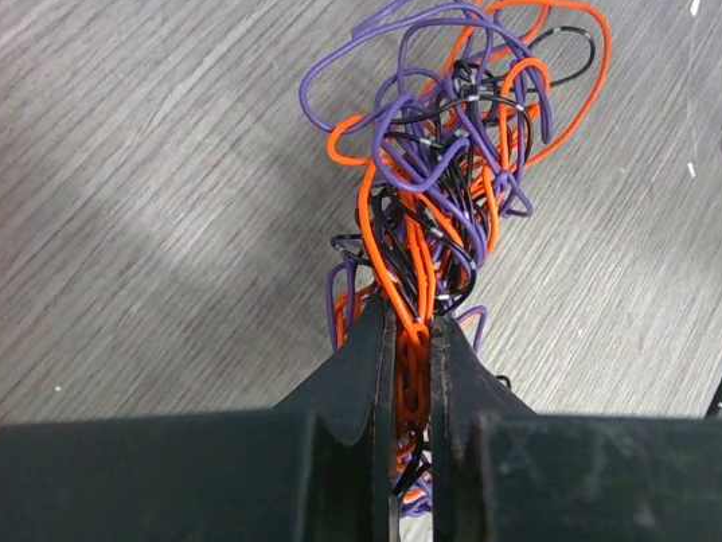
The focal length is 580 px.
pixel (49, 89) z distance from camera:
0.154 metres
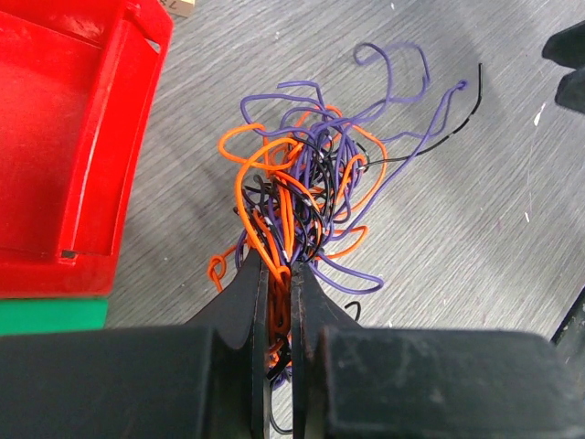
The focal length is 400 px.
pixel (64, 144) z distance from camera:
0.177 metres
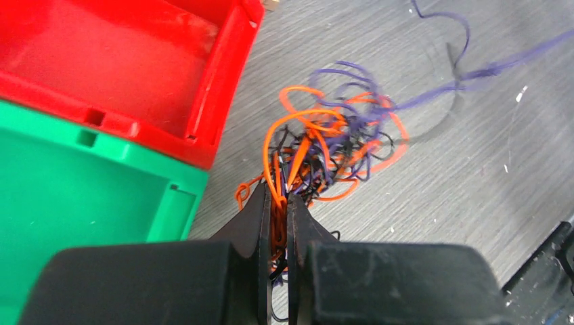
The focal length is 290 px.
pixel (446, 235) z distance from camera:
0.282 metres
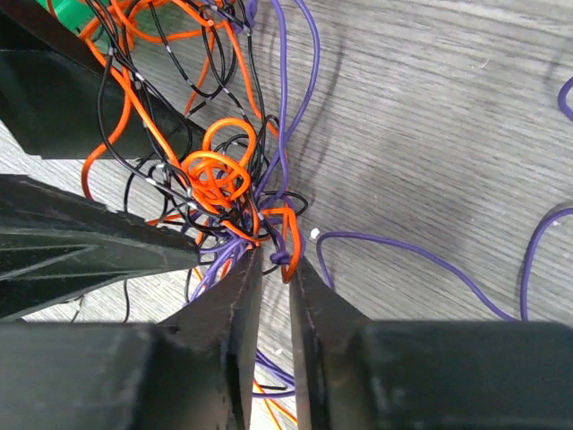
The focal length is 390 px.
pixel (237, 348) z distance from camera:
0.076 metres
